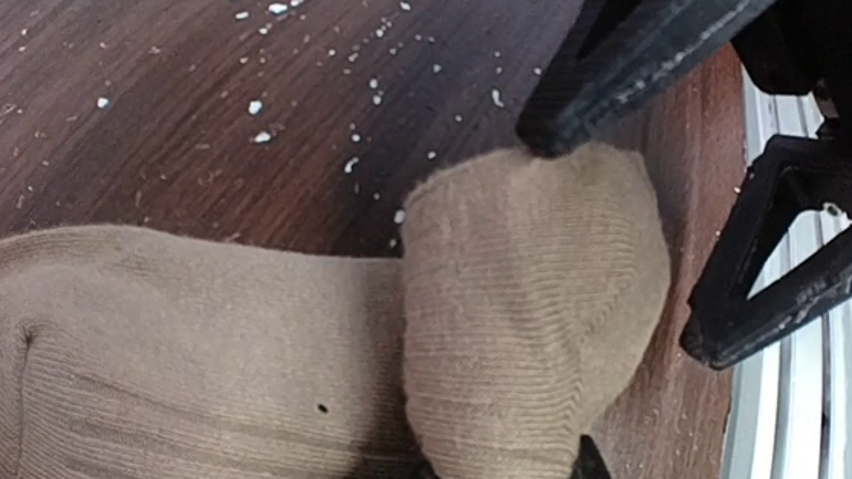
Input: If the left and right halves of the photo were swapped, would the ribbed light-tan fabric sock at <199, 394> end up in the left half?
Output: no
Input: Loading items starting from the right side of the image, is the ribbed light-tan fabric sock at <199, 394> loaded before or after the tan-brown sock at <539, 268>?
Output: after
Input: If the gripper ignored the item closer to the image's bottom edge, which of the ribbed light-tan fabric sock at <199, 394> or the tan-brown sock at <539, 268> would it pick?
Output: the tan-brown sock
